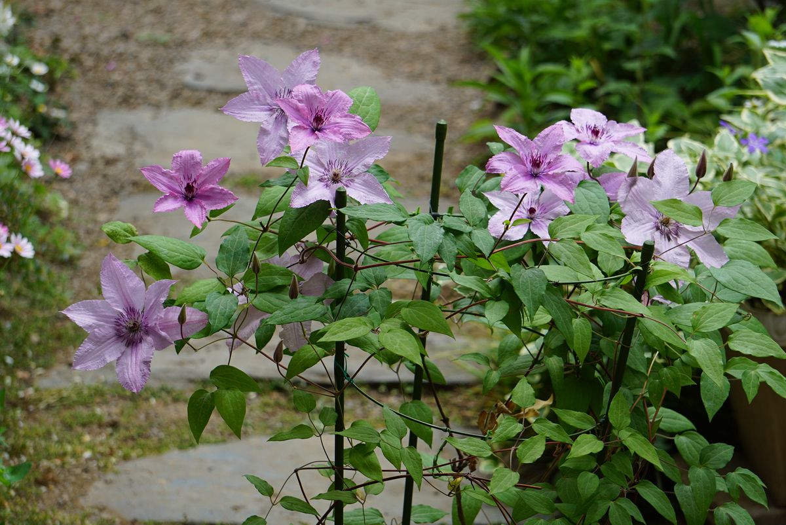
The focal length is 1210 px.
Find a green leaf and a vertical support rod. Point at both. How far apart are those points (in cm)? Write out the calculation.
Green leaf: pixel (172, 250), depth ≈ 113.7 cm
Vertical support rod: pixel (631, 322), depth ≈ 117.2 cm
Offset across the image ≈ 44.5 cm
Depth offset = 117.2 - 113.7 = 3.5 cm
Straight-line distance = sqrt(offset across the image^2 + depth offset^2) = sqrt(44.5^2 + 3.5^2) = 44.6 cm
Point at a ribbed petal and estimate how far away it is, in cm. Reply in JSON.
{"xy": [121, 285], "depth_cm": 111.8}
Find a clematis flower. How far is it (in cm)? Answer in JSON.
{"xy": [129, 324], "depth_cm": 112.7}
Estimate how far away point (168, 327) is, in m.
1.132
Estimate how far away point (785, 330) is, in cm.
164.8
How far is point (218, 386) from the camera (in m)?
1.150
